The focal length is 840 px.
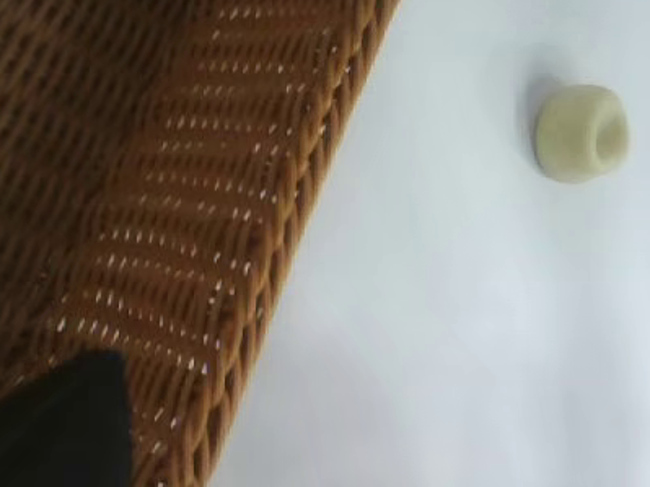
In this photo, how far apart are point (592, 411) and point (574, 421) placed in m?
0.020

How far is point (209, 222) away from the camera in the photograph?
0.863ft

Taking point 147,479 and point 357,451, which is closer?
point 147,479

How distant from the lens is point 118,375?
12.2 cm

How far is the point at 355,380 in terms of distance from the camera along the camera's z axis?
1.302 ft

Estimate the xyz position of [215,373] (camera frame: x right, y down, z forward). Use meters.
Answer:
(-0.030, 0.036, 0.239)

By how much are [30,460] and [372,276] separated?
1.006 feet

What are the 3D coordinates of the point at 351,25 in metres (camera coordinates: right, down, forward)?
(0.008, -0.067, 0.259)

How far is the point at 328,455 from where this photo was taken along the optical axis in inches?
15.34

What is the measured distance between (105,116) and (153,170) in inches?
1.04

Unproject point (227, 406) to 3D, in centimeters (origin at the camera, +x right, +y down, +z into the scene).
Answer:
(-2.7, 4.6, 24.1)

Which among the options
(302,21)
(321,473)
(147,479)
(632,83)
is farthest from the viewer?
(632,83)

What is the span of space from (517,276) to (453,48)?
0.134 metres

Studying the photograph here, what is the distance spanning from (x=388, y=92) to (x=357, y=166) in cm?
4.1

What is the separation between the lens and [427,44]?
412 mm

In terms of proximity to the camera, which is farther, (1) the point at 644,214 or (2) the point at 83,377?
(1) the point at 644,214

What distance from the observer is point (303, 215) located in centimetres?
25.1

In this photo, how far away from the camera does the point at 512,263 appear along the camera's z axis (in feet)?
1.528

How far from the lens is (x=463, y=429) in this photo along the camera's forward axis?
0.450 meters

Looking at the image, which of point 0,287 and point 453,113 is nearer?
point 0,287

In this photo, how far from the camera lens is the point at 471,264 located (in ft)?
1.456

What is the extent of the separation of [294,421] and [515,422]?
0.161 m

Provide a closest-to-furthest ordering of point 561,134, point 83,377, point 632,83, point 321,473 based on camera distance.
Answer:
point 83,377 < point 321,473 < point 561,134 < point 632,83
